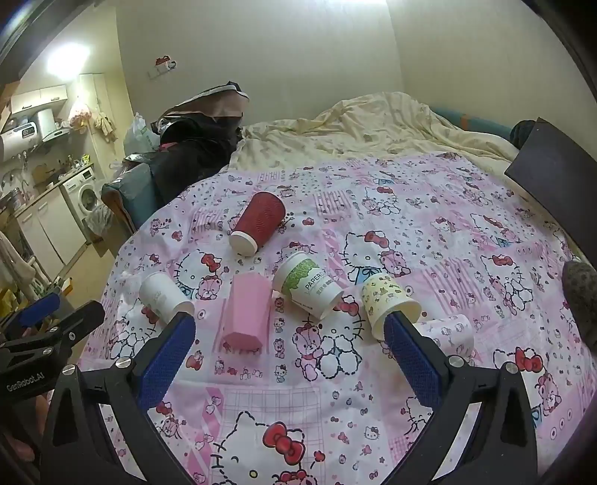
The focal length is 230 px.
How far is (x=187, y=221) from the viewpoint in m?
0.57

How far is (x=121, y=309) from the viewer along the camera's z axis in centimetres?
34.9

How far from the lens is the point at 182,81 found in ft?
3.89

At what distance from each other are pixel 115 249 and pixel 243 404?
2.981 ft

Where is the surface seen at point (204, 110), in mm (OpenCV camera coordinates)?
(-463, -750, 1035)

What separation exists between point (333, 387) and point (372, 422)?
67mm

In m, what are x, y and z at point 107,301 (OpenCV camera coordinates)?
(-0.409, 0.120, 0.388)

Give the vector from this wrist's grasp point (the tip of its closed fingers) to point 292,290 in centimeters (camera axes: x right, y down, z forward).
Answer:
(0.4, 2.1, 17.6)

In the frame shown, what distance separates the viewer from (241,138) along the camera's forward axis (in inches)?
53.53

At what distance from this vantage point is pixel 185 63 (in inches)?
43.64

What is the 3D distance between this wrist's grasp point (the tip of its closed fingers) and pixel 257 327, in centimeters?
16.4

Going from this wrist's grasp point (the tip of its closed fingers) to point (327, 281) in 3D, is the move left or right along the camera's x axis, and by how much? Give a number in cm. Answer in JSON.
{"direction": "right", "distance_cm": 5.0}

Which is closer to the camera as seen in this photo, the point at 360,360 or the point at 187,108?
the point at 360,360

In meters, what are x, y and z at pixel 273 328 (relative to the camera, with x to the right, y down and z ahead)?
(-0.021, 0.113, 0.310)

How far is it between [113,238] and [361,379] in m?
0.97

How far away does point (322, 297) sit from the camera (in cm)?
28.8

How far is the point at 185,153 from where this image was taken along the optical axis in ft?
2.83

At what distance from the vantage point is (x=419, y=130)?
3.387 ft

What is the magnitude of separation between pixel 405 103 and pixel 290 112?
2.592 ft

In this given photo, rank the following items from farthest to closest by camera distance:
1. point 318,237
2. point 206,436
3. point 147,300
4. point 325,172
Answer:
point 325,172
point 318,237
point 147,300
point 206,436

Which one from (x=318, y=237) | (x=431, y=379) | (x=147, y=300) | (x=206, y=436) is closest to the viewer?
(x=431, y=379)

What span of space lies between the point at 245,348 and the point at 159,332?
0.539ft

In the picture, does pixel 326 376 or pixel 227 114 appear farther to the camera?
pixel 227 114

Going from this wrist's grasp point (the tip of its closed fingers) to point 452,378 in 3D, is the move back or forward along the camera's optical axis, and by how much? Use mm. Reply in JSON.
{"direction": "back", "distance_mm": 75}

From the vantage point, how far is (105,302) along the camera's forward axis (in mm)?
385

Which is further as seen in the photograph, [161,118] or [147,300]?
[161,118]

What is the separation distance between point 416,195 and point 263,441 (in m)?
0.61
